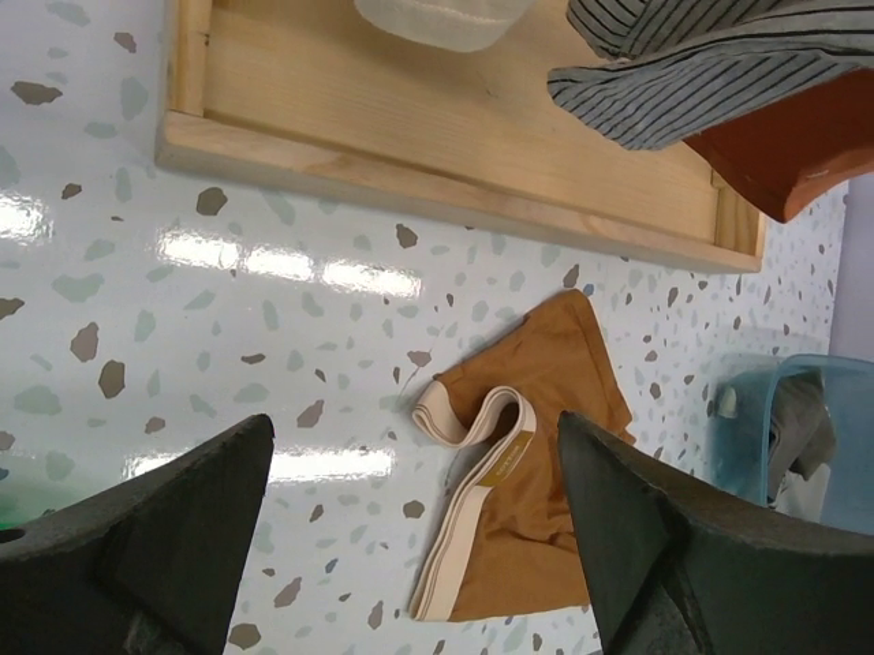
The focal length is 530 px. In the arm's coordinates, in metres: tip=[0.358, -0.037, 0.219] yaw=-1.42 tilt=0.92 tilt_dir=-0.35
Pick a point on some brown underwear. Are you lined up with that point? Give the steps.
Brown underwear: pixel (505, 558)
Spot straight below the gripper: (243, 352)
Offset right in the picture ≈ 0.203 m
Offset up in the picture ≈ -0.182 m
Picture right, in the arm's axes = (cos(yaw), sin(yaw)) = (cos(-1.42), sin(-1.42)) = (0.150, -0.989)
Picture up, in the arm's axes = (-sin(yaw), cos(yaw)) = (0.989, 0.150)
Move = offset right × picture right + offset up × picture up = 0.203 × (0.150, -0.989) + (-0.182) × (0.989, 0.150) = (-0.150, -0.228) m
Target = tip + move = (0.358, -0.037) + (-0.150, -0.228) = (0.208, -0.265) m
Distance to move = √((-0.150)² + (-0.228)²) = 0.273 m
Lined up (within 0.02 m)? 0.273 ≥ 0.02, so no
